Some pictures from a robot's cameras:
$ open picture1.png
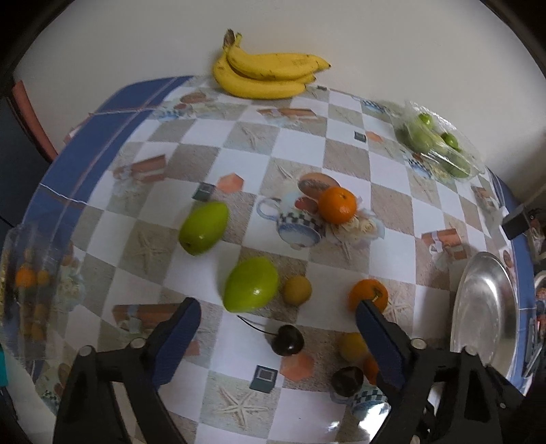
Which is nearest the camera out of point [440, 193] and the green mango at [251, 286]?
the green mango at [251, 286]

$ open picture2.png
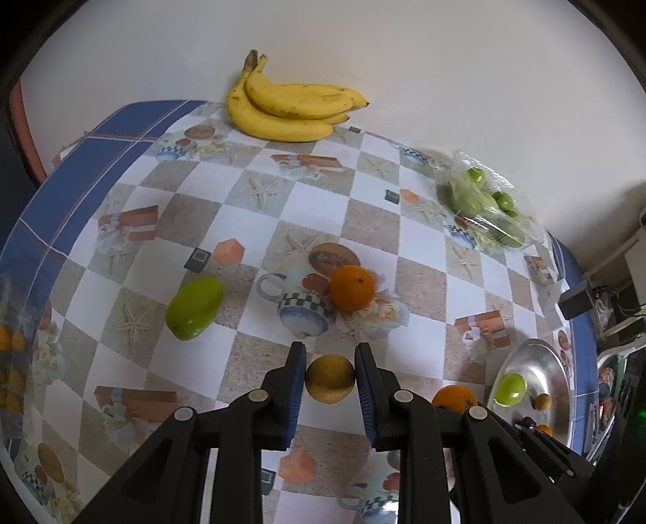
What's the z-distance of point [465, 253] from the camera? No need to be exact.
29 cm

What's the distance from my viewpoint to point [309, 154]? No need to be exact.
31 cm

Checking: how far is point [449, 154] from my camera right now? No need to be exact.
37 cm

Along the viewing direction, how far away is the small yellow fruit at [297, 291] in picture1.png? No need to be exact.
17 cm

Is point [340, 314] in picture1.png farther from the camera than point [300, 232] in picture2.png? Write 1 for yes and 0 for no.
0

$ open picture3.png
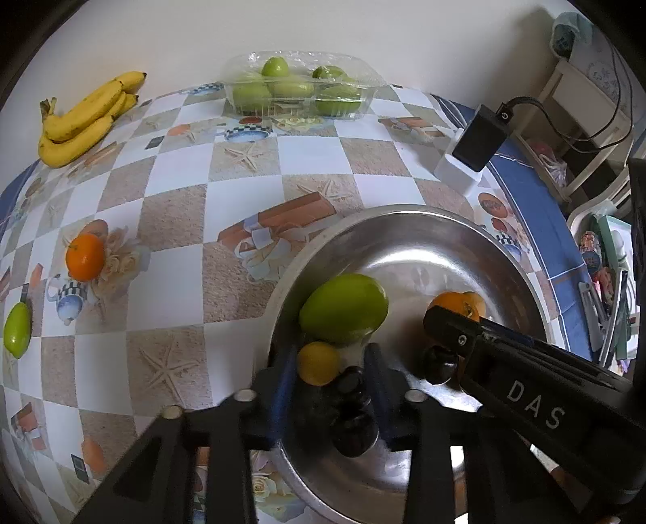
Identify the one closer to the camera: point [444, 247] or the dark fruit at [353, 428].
the dark fruit at [353, 428]

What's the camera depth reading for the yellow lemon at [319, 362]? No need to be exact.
13 cm

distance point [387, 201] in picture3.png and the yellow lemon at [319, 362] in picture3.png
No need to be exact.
15 cm

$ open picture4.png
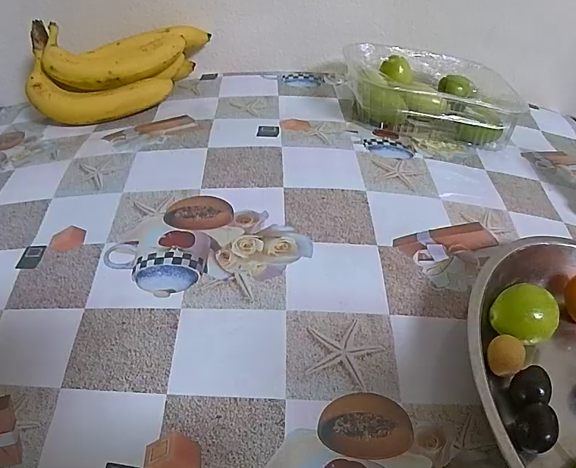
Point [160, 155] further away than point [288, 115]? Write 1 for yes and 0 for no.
0

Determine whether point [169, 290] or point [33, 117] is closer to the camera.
point [169, 290]

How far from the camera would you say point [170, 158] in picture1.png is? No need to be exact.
24 cm

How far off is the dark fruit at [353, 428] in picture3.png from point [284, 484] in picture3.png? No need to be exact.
6 cm

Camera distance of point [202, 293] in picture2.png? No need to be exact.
17 cm

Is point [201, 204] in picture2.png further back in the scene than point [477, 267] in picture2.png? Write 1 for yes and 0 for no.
0

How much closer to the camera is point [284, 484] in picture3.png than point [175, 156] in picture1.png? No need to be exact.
12 cm

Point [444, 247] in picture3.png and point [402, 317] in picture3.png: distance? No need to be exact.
7 cm

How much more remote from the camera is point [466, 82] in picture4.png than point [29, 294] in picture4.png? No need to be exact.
21 cm

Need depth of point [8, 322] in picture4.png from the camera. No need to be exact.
26 cm

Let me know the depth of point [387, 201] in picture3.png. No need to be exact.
21 cm

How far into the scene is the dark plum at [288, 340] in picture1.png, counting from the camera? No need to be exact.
15 cm

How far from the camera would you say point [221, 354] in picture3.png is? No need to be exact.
14 cm

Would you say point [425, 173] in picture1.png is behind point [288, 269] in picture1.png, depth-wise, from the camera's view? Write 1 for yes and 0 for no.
1

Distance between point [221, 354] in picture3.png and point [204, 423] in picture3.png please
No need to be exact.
8 cm

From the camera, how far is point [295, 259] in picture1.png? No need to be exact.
20 cm

